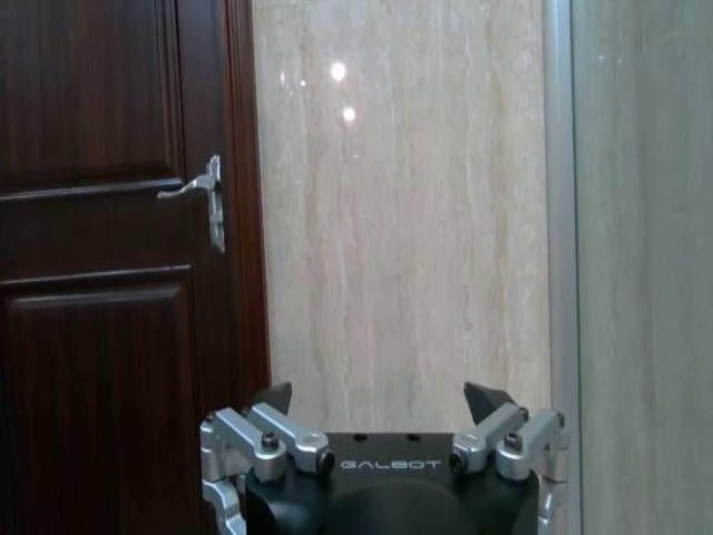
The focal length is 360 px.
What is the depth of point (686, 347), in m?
0.627
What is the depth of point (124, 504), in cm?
77.8
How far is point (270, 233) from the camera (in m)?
0.651
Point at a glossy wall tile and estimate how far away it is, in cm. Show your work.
Location: (399, 106)
Opposite edges: (264, 216), (545, 209)
Size in pixels = √((545 - 264)² + (216 - 209)²) = 281 px
True size ≈ 49.9 cm
Depth = focal length × true size / size in pixels = 360 × 49.9 / 281 = 63.9 cm
